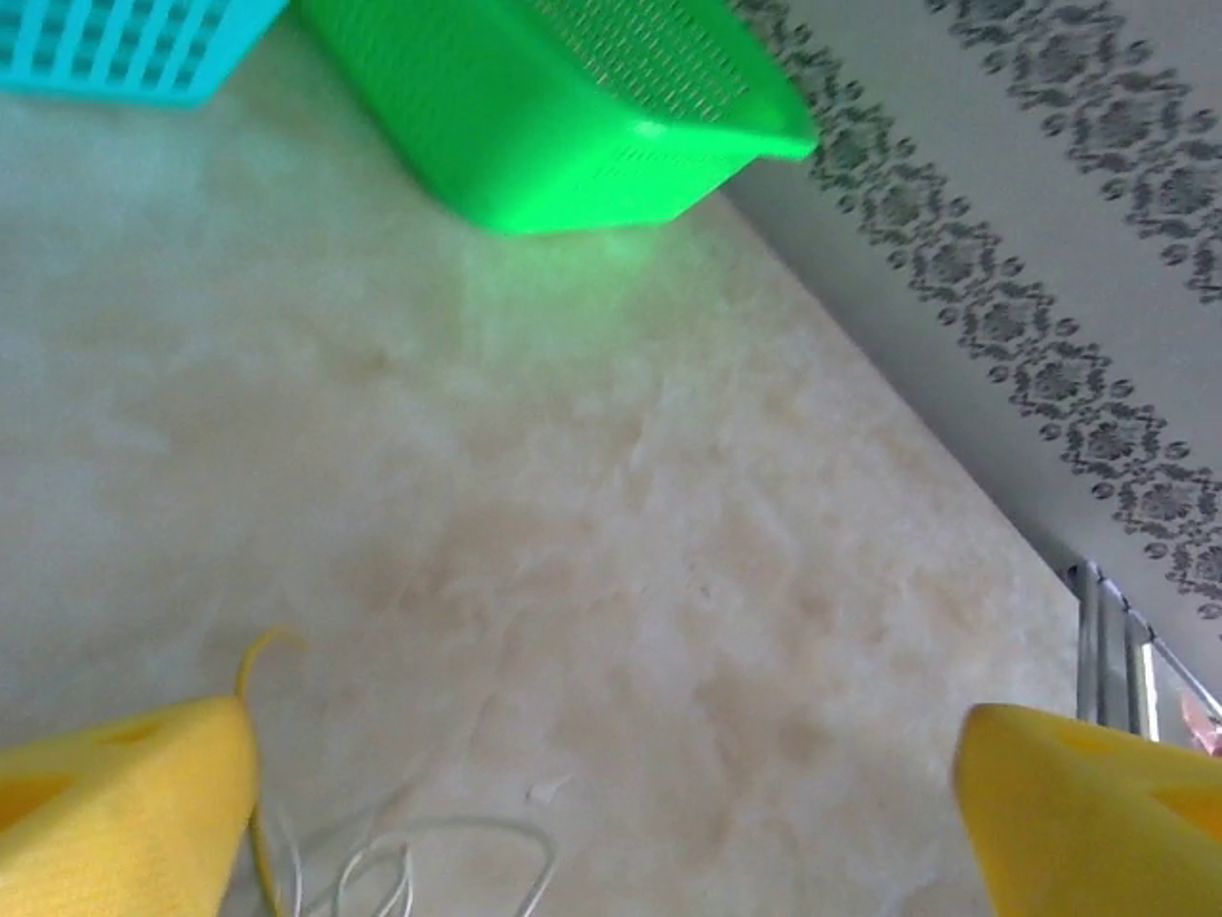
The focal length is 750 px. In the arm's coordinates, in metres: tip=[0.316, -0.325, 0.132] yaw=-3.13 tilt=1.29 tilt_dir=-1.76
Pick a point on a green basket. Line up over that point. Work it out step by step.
Green basket: pixel (573, 115)
Going straight down, the gripper lands: below the picture
Offset right in the picture ≈ 0.000 m
Offset up in the picture ≈ 0.240 m
Picture right, in the arm's axes = (cos(yaw), sin(yaw)) = (cos(-3.13), sin(-3.13)) = (-1.000, -0.012)
Picture up, in the arm's axes = (-sin(yaw), cos(yaw)) = (0.012, -1.000)
Move = offset right × picture right + offset up × picture up = 0.000 × (-1.000, -0.012) + 0.240 × (0.012, -1.000) = (0.003, -0.240) m
New position = tip + move = (0.316, -0.325) + (0.003, -0.240) = (0.319, -0.565) m
Length of the move = √(0.003² + (-0.240)²) = 0.240 m
Lined up before the move (within 0.02 m)? 0.240 ≥ 0.02, so no
